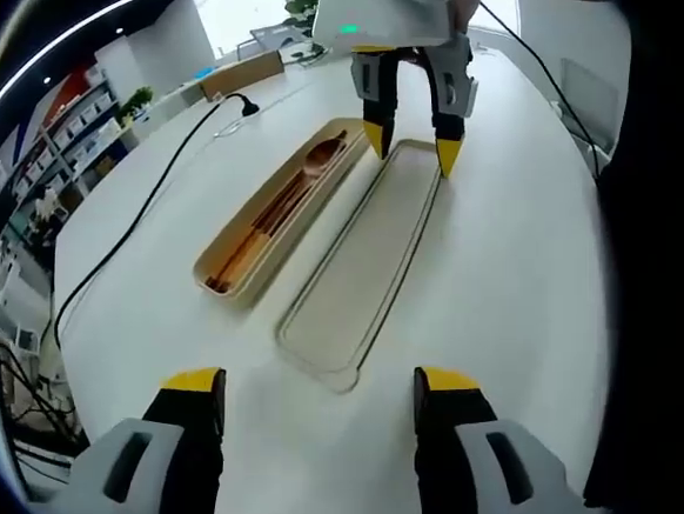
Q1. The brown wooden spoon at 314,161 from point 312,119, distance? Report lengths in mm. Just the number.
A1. 155

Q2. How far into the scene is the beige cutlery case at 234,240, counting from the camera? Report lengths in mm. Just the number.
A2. 185

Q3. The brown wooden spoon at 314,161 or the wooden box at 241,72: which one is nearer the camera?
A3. brown wooden spoon

